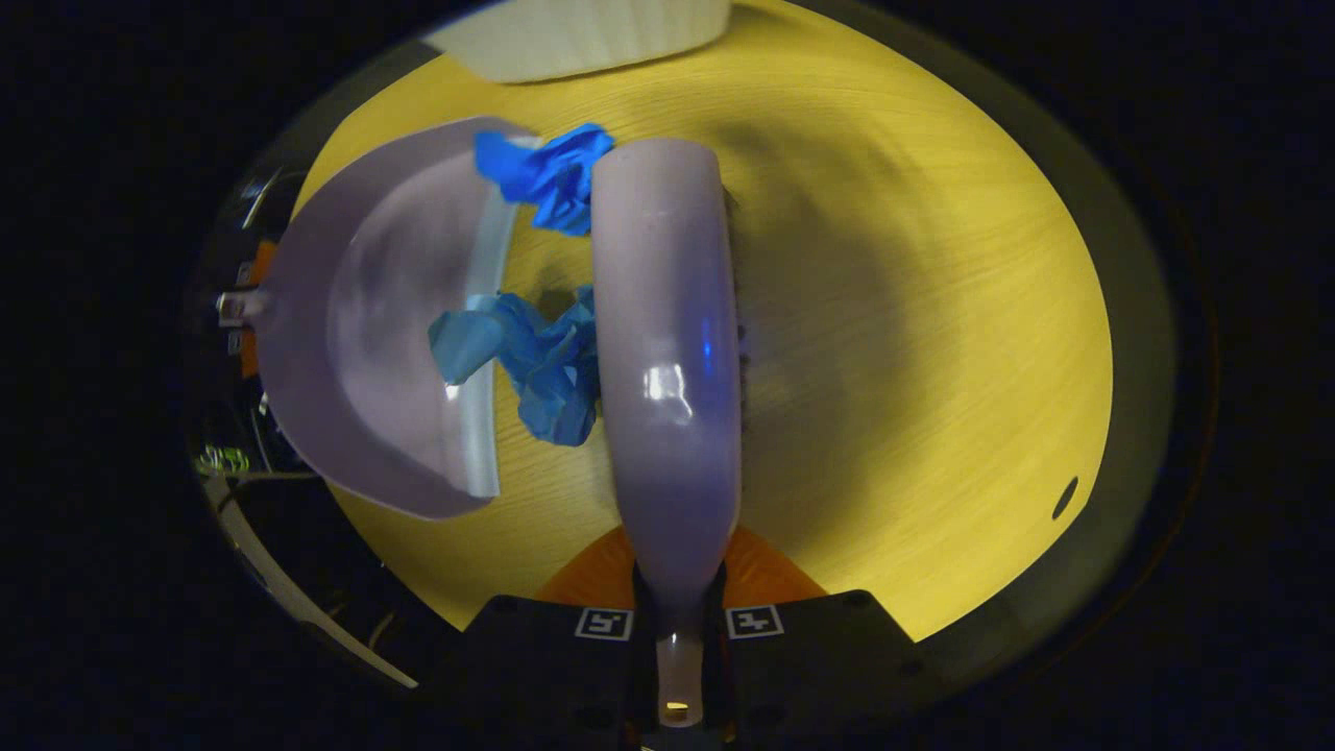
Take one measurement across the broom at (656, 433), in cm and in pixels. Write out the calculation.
Real size ≈ 3.4 cm
Edge pixels: (606, 437), (741, 427)
Size in pixels = √((741 - 606)² + (437 - 427)²) = 135 px
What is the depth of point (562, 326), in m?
0.10
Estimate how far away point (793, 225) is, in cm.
11.3
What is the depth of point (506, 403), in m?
0.14
